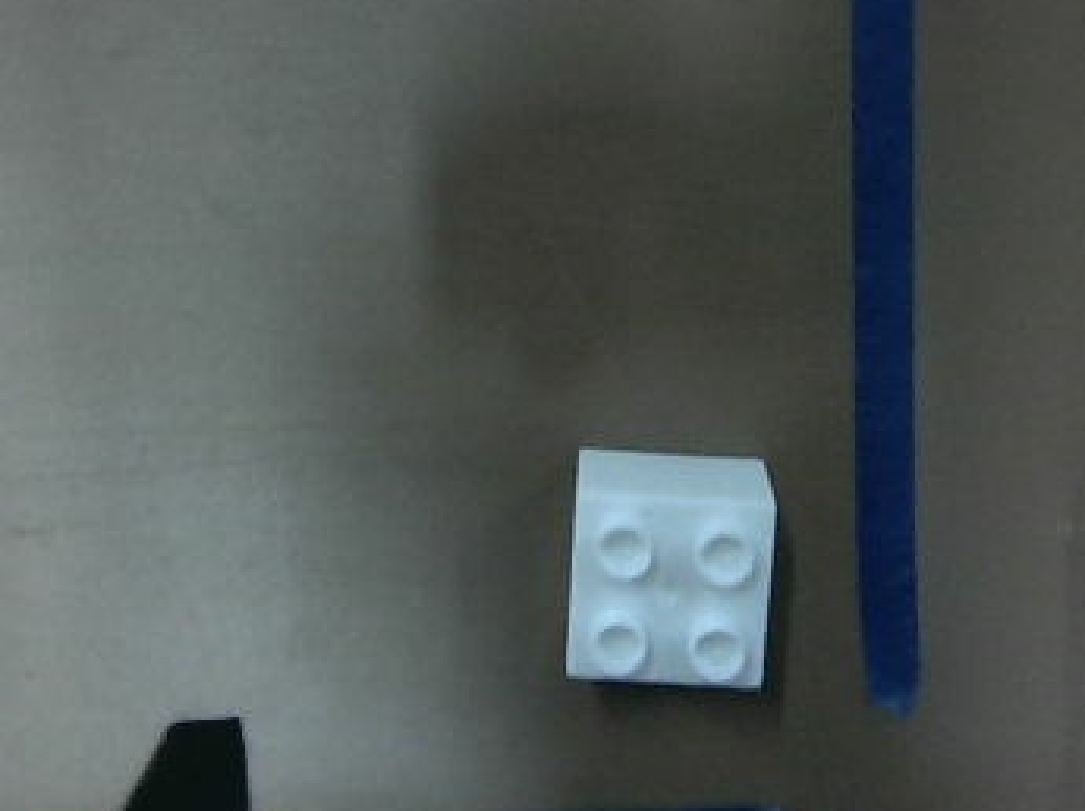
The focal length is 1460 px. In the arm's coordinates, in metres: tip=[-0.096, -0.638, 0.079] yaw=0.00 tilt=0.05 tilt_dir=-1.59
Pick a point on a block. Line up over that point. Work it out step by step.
Block: pixel (674, 532)
Going straight down, the gripper lands at: (665, 473)
Error right in the image ≈ 0.002 m
Error up in the image ≈ -0.010 m
Image right, in the arm's axes = (cos(yaw), sin(yaw)) = (cos(0.00), sin(0.00)) = (1.000, 0.000)
Image up, in the arm's axes = (-sin(yaw), cos(yaw)) = (0.000, 1.000)
Move = error right × image right + error up × image up = 0.002 × (1.000, 0.000) + (-0.010) × (0.000, 1.000) = (0.002, -0.010) m
Target = tip + move = (-0.096, -0.638) + (0.002, -0.010) = (-0.094, -0.648) m
Length of the move = √(0.002² + (-0.010)²) = 0.010 m
Lined up before the move (within 0.02 m)? 0.010 < 0.02, so yes
